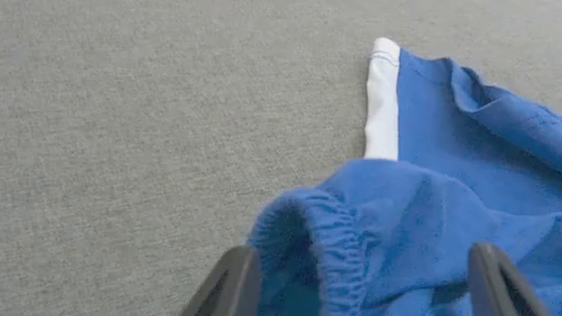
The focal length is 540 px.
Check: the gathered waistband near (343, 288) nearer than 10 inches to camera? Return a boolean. true
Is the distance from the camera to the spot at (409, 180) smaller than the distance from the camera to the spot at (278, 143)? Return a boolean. true
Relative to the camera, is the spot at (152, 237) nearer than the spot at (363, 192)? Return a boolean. false
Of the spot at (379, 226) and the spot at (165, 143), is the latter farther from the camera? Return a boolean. true
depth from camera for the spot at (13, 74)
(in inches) about 9.7 inches
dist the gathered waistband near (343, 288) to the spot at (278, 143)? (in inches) about 4.8 inches
